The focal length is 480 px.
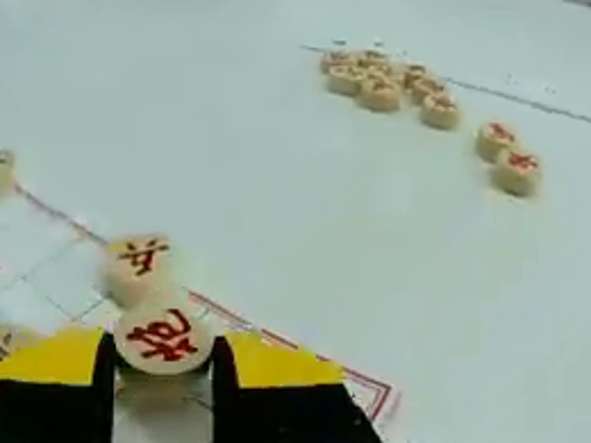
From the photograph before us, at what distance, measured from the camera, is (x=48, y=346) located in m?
0.091

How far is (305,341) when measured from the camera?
0.492 ft

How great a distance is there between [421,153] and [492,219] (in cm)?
6.0

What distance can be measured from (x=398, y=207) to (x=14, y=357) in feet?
0.542

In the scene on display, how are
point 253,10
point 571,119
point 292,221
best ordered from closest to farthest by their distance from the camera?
1. point 292,221
2. point 571,119
3. point 253,10

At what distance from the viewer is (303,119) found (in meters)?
0.272

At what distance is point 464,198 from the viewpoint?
8.64 inches

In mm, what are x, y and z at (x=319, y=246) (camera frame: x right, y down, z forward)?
(9, 10, 187)

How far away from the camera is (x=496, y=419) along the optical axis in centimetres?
12.9

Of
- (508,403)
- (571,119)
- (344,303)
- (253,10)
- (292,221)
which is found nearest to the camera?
(508,403)

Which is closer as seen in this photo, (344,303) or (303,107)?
(344,303)

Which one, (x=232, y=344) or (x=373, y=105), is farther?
(x=373, y=105)

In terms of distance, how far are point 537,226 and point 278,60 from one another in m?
0.232

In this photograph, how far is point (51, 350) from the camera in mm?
89

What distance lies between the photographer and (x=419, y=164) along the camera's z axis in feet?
0.790

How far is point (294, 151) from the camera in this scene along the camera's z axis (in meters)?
0.243

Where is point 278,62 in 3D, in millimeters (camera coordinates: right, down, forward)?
(-11, -118, 349)

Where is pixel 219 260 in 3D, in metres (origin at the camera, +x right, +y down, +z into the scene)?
(-0.027, 0.014, 0.175)

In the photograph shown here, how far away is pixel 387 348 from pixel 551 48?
1.443 ft

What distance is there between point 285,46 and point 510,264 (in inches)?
10.75

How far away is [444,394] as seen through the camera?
13.7 centimetres

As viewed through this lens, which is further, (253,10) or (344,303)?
(253,10)

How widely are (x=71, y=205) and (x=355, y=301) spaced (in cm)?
12.2
